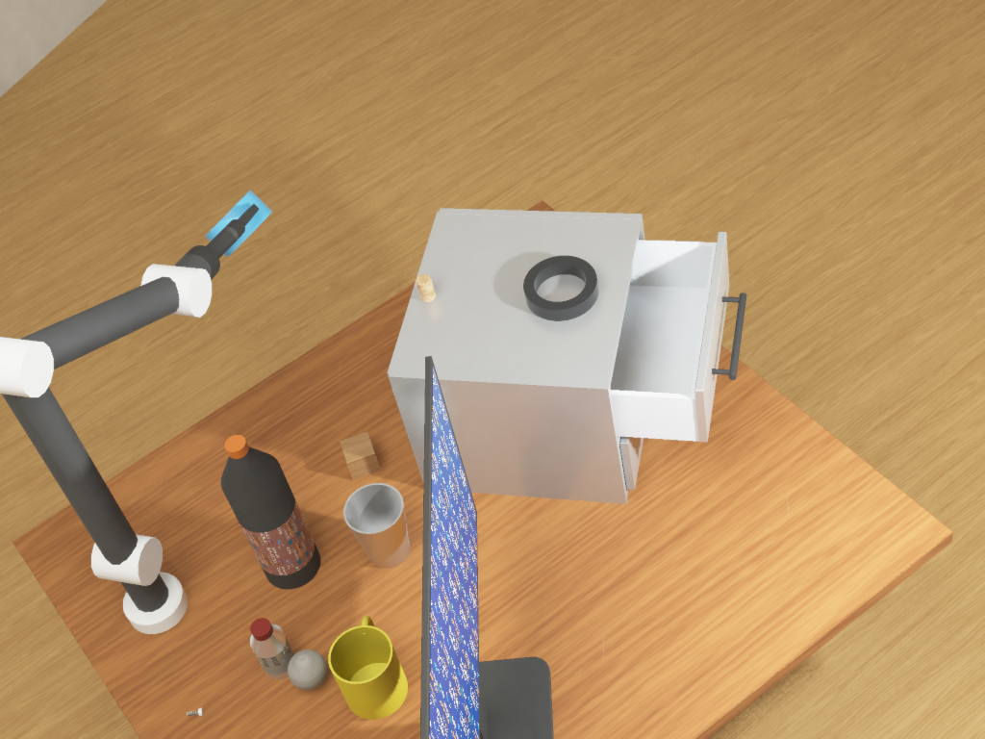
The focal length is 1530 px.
* **camera-to-mug at pixel (365, 663) distance:** 2.20 metres.
* **camera-to-bottle at pixel (269, 515) distance:** 2.17 metres.
* **camera-to-ball at pixel (307, 670) distance:** 2.16 metres.
* **camera-to-spot at pixel (274, 424) distance:** 2.53 metres.
